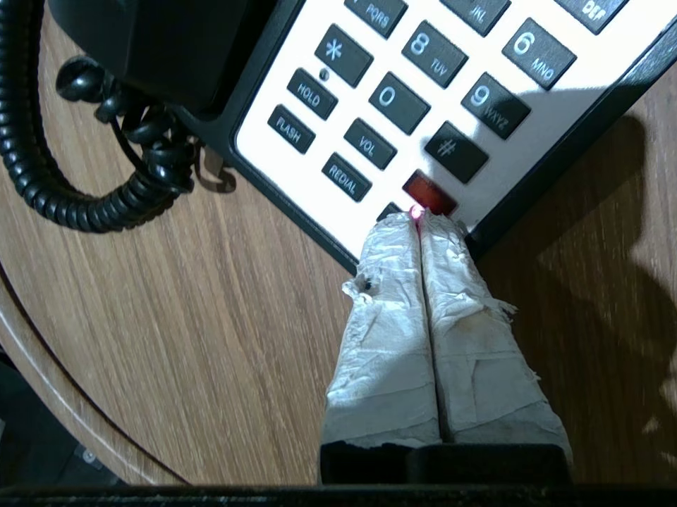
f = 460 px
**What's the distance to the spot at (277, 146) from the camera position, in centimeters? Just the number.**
14

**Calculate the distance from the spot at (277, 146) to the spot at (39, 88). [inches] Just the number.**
6

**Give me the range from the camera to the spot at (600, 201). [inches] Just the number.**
6

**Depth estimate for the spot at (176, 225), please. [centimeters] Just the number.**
20

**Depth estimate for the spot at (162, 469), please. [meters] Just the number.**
0.23

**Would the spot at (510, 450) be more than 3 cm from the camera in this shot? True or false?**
True

